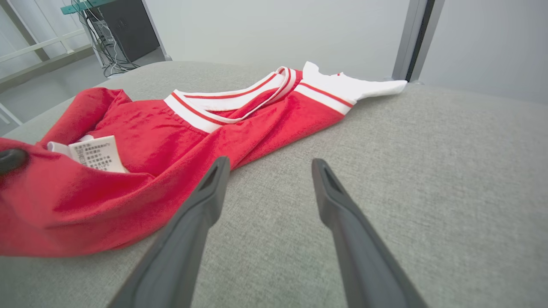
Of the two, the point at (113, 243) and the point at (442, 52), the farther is the point at (442, 52).
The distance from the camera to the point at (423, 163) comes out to 7 in.
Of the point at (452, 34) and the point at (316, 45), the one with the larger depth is the point at (316, 45).
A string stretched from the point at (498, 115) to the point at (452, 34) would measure 14 in.
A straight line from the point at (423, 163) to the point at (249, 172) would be 6 in long.
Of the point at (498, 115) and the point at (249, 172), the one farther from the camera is the point at (498, 115).
